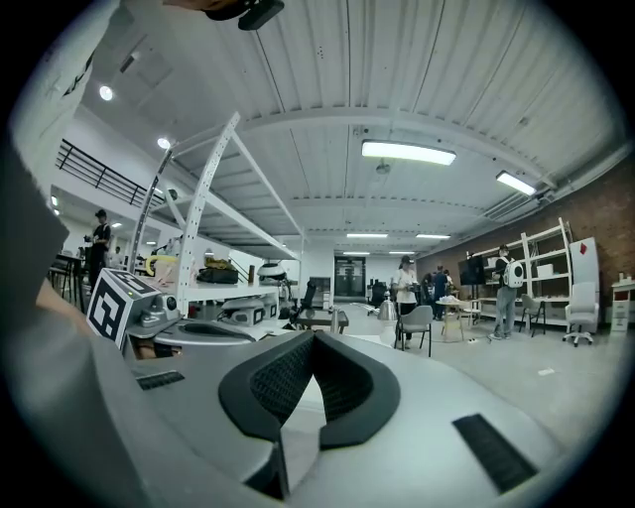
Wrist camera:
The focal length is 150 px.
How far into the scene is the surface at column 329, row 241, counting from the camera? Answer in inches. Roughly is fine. 207 inches.
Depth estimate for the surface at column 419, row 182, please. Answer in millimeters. 2306 millimeters.
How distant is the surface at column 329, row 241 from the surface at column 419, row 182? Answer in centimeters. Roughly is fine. 341 centimeters.
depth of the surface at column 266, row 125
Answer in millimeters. 1286 millimeters.
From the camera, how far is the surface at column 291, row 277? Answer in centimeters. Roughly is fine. 535 centimeters.
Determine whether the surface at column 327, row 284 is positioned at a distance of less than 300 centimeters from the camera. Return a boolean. False
